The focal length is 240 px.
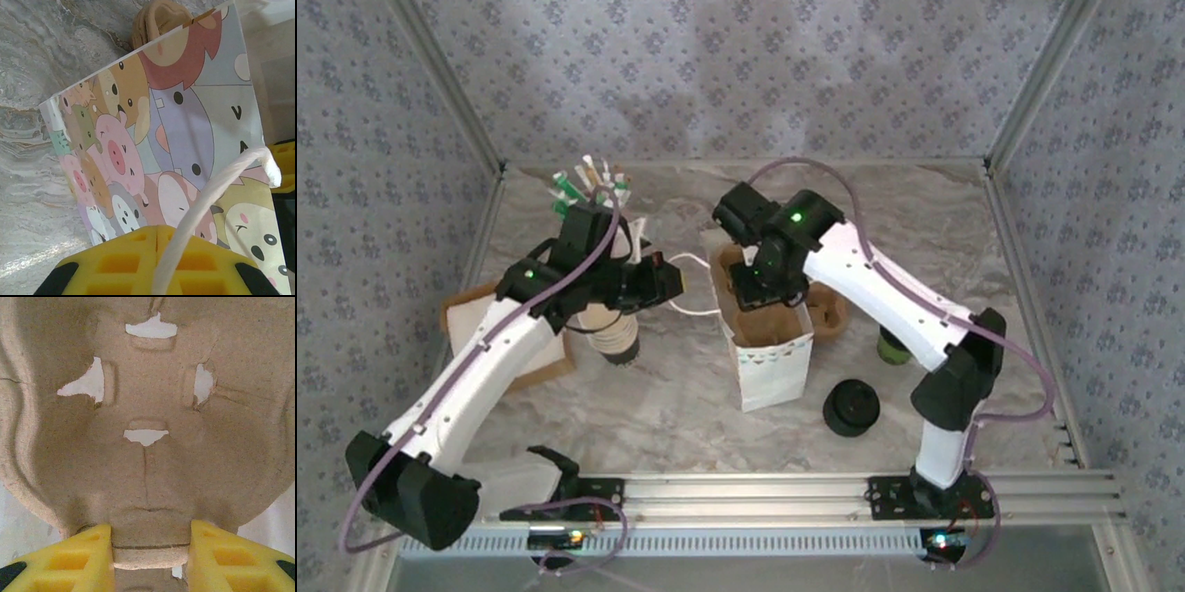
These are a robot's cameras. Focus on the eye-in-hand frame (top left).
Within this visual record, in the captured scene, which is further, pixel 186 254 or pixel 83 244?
pixel 83 244

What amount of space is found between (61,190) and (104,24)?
9.68 inches

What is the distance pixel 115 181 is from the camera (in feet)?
0.674

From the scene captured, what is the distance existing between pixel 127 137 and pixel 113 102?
0.026 meters

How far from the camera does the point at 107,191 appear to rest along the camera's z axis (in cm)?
22.6

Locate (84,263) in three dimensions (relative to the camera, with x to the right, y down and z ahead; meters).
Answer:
(-0.017, 0.030, 0.063)

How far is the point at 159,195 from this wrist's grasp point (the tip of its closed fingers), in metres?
0.068

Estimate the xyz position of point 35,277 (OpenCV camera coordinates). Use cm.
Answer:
(-13.4, 15.6, 29.0)

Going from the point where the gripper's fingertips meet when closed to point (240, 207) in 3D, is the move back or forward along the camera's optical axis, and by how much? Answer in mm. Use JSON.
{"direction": "forward", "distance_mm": 17}

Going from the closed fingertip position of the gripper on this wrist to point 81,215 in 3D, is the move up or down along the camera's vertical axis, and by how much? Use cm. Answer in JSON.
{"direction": "down", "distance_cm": 5.6}

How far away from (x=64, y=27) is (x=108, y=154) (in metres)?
0.215

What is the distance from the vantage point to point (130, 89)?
0.149 m

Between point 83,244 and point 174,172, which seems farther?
point 83,244

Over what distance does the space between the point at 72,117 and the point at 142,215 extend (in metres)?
0.113

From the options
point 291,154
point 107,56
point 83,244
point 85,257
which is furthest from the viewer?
point 107,56

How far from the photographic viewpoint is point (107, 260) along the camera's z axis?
6.9 cm

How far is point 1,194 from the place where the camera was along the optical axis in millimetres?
268

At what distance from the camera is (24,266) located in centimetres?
28.2

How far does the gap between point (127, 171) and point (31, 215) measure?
0.565 ft

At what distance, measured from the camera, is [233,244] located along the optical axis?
11.9 centimetres

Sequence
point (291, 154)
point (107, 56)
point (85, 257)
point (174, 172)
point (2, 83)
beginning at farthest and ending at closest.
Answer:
point (107, 56), point (2, 83), point (291, 154), point (174, 172), point (85, 257)

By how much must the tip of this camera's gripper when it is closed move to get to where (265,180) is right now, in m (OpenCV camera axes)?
(0.045, -0.022, 0.003)

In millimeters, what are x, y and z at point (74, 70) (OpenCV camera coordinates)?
(-99, -104, 325)

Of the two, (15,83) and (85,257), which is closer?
(85,257)

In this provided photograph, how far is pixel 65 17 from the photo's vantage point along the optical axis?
12.52 inches

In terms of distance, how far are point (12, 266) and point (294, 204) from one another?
0.295m

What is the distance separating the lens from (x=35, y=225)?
29.1 centimetres
